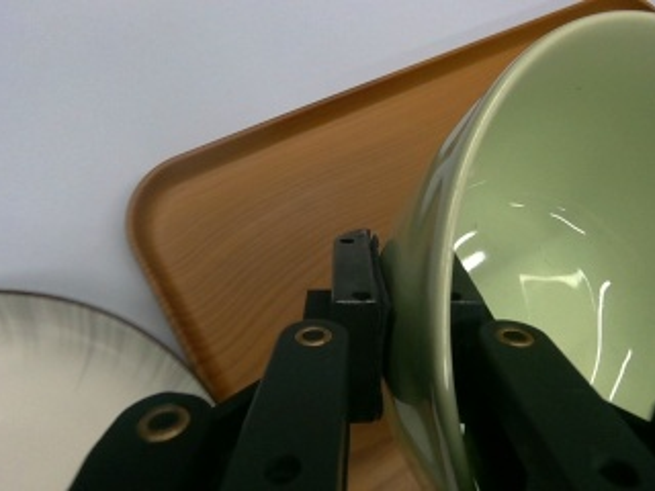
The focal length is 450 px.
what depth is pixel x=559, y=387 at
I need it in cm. 5.9
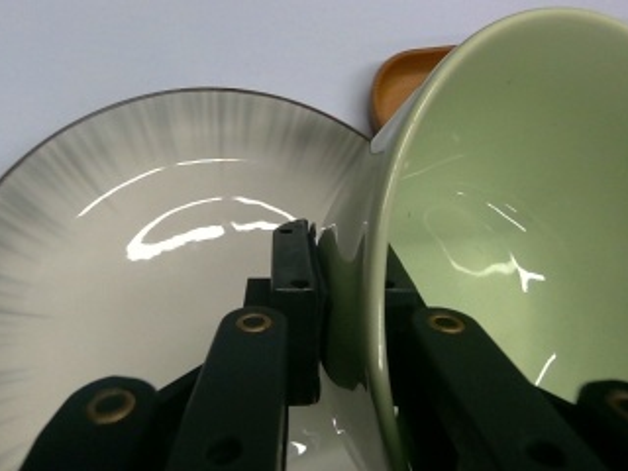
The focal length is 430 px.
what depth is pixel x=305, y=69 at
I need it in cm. 21.2
